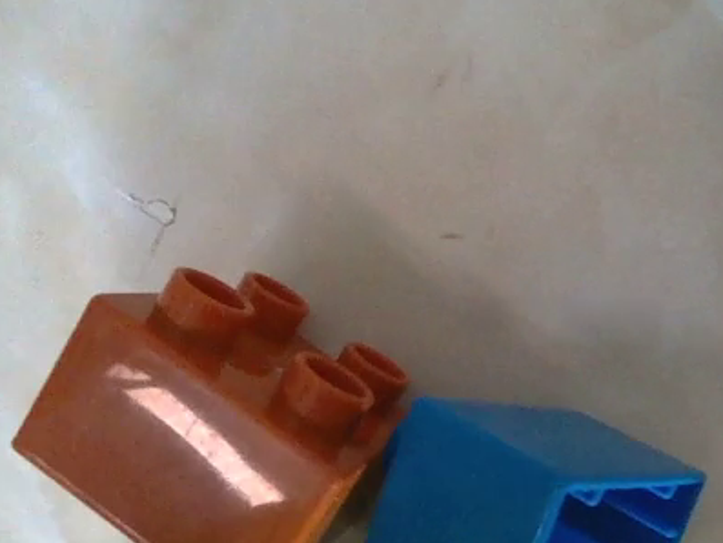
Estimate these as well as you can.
If this photo were flipped top to bottom, would the blue lego at pixel <530, 525> appear to the left or right of the orange-brown lego at pixel <186, 412>? -> right
If tape were laid horizontally from the left edge of the picture, which would it reach using less tape, the orange-brown lego at pixel <186, 412> or the blue lego at pixel <530, 525>? -> the orange-brown lego
